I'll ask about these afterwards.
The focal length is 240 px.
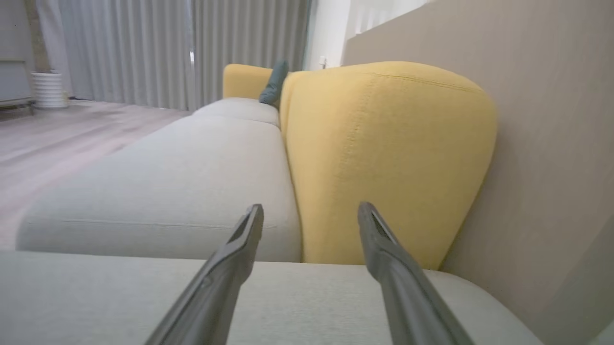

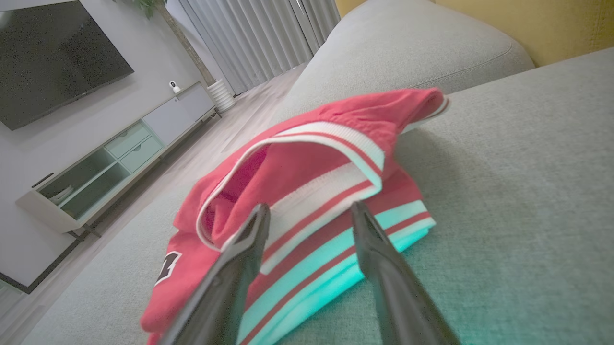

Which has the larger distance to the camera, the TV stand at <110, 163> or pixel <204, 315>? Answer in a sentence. The TV stand at <110, 163> is deeper.
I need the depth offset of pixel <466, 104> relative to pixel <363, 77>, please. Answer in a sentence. That's about -0.270 m.
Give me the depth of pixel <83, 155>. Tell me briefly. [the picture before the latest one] Looks like 1.464 m.
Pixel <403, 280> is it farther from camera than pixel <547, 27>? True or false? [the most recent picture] False
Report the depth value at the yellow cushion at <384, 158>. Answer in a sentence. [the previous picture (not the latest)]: That's 0.390 m.
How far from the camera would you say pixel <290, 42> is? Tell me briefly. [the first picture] About 3.195 m from the camera.
